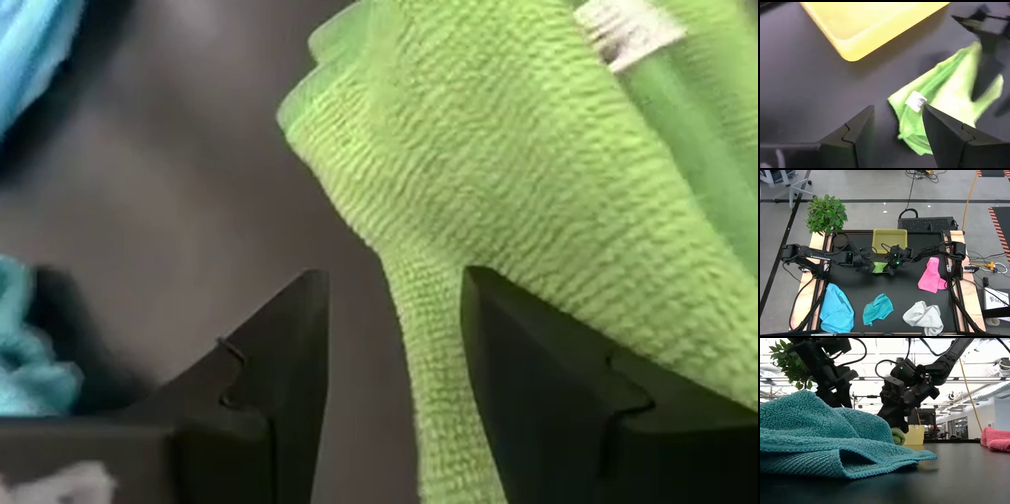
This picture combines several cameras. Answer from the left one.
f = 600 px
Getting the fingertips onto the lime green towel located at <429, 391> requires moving 0.8 cm to the right, 2.2 cm down and 0.1 cm back.
